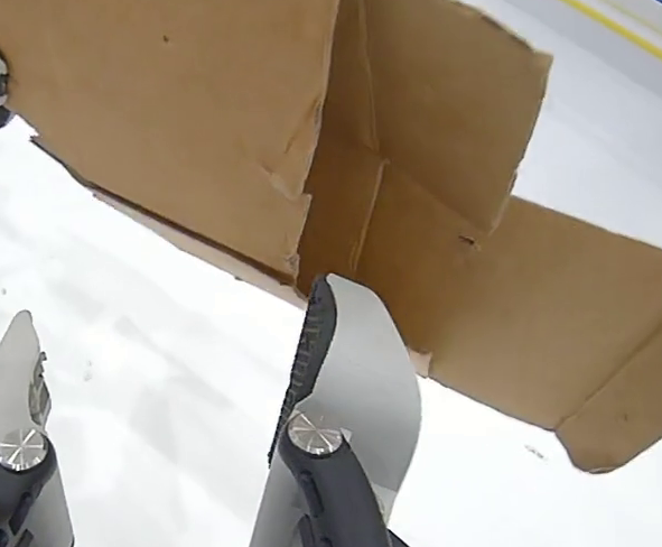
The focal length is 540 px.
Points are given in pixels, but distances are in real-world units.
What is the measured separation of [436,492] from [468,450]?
0.036 m

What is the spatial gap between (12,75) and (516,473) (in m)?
0.316

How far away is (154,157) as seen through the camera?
140 millimetres

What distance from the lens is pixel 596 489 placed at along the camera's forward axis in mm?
335

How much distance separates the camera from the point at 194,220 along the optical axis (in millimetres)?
147

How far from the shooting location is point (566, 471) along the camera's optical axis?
0.336 m

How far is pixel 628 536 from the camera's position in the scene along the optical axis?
322 millimetres

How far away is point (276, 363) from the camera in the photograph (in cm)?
32.2

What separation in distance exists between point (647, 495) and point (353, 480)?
0.331m

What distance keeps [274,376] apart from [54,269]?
15.7cm

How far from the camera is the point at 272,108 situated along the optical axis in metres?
0.115

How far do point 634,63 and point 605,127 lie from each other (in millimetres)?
539

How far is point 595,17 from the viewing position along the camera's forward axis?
246.2 centimetres

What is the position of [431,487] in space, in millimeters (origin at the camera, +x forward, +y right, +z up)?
(303, 51, -116)

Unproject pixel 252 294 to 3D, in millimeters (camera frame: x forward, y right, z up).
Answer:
(349, -56, -15)

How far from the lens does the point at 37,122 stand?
154 mm

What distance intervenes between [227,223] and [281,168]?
27mm

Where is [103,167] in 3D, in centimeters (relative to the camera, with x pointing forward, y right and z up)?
(15.3, -6.9, 3.2)
